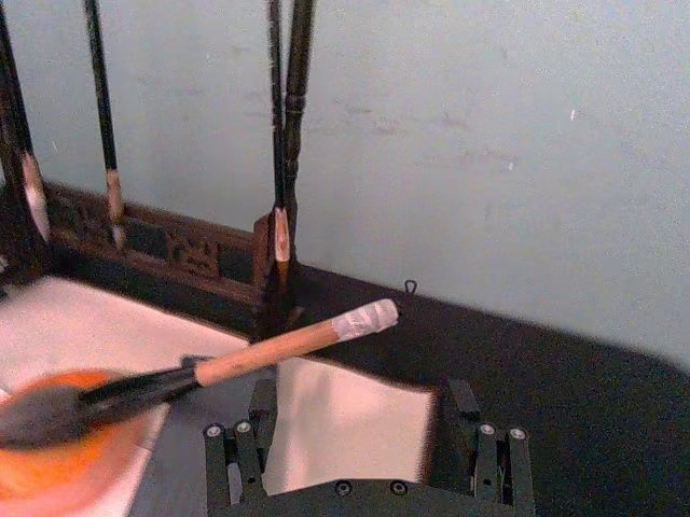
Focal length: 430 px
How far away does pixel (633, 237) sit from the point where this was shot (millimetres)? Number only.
385
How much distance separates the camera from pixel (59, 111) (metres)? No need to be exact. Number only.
0.52
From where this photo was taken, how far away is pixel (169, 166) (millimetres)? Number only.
509
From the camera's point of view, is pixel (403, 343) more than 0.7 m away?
no
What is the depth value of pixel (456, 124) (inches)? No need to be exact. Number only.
15
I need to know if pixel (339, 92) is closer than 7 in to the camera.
no
